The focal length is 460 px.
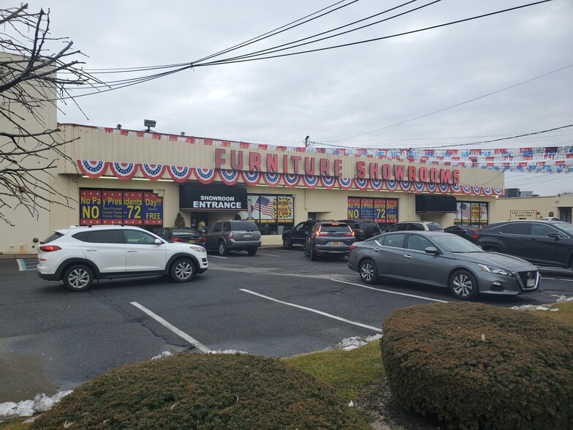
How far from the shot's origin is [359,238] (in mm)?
23328

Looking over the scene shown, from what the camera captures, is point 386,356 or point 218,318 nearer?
point 386,356

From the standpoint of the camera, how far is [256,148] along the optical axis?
27859 mm

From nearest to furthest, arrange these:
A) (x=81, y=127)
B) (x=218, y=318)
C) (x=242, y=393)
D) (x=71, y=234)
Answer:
(x=242, y=393) < (x=218, y=318) < (x=71, y=234) < (x=81, y=127)

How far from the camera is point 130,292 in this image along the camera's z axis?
11016mm

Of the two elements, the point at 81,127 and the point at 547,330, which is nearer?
the point at 547,330

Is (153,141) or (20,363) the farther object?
(153,141)

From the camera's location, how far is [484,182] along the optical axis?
1592 inches

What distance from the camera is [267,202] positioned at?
96.2 feet

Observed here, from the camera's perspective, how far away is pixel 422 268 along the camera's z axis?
10805mm

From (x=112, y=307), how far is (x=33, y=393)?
4361 millimetres

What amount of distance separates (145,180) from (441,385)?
23.1 m

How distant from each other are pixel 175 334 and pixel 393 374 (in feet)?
14.6

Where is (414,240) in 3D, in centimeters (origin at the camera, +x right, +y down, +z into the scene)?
(313, 63, 1128)

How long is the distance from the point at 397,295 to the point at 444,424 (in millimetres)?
7177

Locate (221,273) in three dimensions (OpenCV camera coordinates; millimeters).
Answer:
(-2060, 1851, 14719)

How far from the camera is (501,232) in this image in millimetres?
15297

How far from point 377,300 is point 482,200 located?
1388 inches

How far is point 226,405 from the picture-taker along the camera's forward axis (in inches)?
102

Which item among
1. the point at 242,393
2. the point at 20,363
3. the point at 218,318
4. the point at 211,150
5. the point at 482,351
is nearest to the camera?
the point at 242,393

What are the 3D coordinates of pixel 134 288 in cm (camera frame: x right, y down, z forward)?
(-384, 185, 1164)

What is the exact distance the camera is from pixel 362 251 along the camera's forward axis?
1239 cm

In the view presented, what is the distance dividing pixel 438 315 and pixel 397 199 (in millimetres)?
31784
